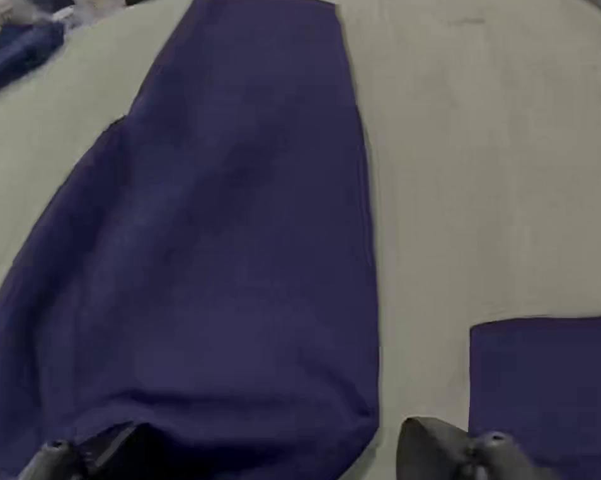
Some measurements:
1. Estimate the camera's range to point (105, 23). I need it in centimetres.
About 47.0 centimetres.
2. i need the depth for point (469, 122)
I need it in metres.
About 0.181 metres.
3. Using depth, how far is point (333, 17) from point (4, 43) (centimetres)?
About 55.8 centimetres.
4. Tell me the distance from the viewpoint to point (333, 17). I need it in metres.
About 0.279 metres.
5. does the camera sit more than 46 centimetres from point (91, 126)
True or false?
False.
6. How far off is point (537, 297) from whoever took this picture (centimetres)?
About 12.4 centimetres.
